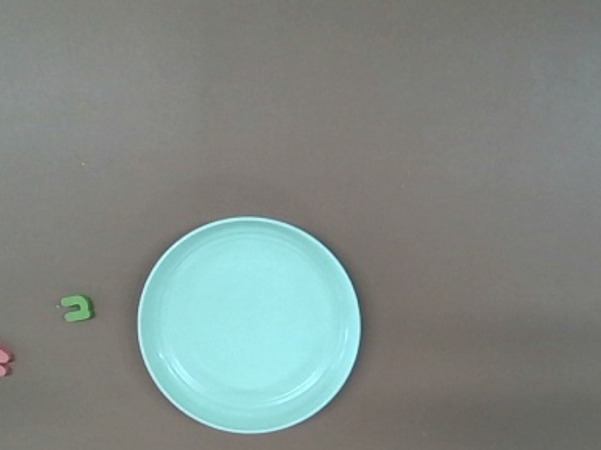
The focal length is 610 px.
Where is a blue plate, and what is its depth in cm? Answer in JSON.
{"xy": [247, 314], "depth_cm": 55.8}
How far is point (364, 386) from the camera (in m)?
0.575
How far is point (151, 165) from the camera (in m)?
0.537
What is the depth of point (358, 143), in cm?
52.9
